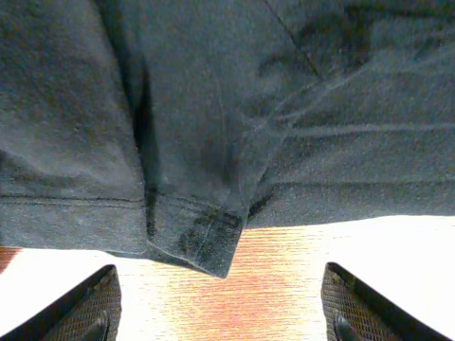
Query: Tool frame: the navy garment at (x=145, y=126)'s up/down offset from the tool axis? Report lengths in mm. Tell me briefly.
Result: Target offset 33 millimetres up.
Query: sideways move needed to align with the navy garment? Report lengths in mm. Tell me briefly.
Result: Just about 31 millimetres to the left.
